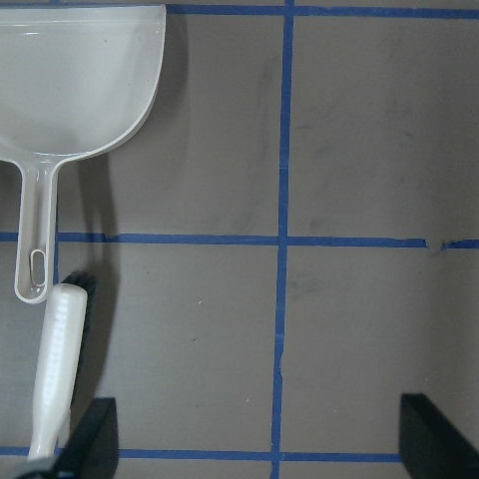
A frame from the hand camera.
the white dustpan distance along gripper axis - 33.8 centimetres.
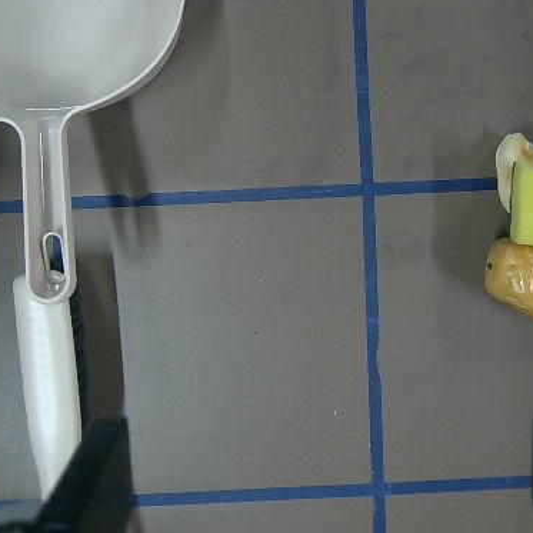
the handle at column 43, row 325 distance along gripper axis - 29.6 centimetres.
